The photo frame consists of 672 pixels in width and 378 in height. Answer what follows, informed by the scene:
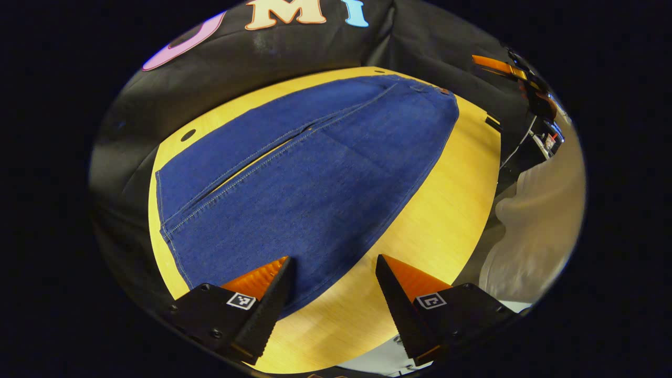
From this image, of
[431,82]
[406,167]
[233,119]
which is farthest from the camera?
[431,82]

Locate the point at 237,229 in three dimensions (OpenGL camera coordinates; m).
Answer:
(-0.120, -0.051, -0.175)

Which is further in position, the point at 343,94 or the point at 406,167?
the point at 343,94

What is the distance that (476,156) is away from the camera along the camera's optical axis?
249mm

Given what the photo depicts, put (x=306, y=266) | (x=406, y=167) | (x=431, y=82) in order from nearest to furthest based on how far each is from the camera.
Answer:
(x=306, y=266) < (x=406, y=167) < (x=431, y=82)

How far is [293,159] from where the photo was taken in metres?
0.233

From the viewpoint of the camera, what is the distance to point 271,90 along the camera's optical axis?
434 mm

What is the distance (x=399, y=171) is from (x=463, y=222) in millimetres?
123

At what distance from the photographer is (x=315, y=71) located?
537mm

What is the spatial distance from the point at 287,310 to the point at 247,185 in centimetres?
18.7

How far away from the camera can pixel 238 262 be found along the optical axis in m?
0.152

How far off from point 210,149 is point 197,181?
0.091 meters

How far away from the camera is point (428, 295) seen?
0.067m

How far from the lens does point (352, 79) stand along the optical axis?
449mm

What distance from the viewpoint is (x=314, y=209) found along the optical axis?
18.9cm

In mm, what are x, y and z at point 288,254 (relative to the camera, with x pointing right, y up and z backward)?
(-49, -74, -161)

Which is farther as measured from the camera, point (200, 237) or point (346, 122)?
point (346, 122)

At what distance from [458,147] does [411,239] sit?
0.789 feet

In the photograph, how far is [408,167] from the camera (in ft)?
0.722

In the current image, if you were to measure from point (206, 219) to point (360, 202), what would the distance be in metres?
0.213

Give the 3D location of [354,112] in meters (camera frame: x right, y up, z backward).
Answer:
(0.039, 0.185, -0.303)

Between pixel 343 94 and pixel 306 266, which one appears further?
pixel 343 94

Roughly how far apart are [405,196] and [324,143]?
0.487 feet
